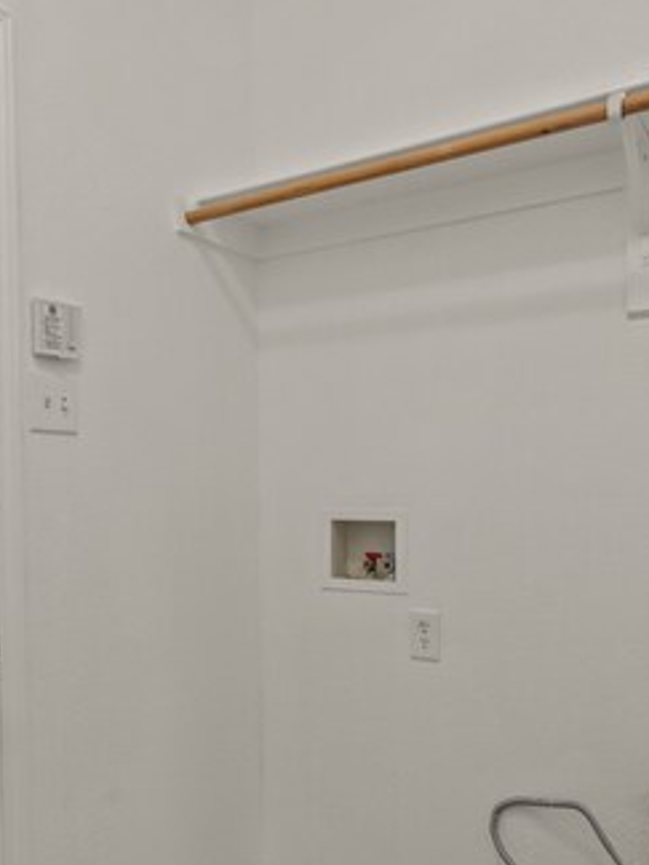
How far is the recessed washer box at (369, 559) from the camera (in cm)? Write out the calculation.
Opposite edges: (326, 558), (403, 558)
Actual size ~ 19.2 cm
Apparent size = 403 - 326 = 77 px
Focal length ~ 790 px
Depth = focal length * actual size / apparent size = 790 * 19.2 / 77 = 197.0 cm
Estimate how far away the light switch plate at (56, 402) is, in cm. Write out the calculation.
Opposite edges: (51, 371), (51, 434)
Actual size ~ 12.3 cm
Apparent size = 434 - 371 = 63 px
Depth = focal length * actual size / apparent size = 790 * 12.3 / 63 = 154.2 cm
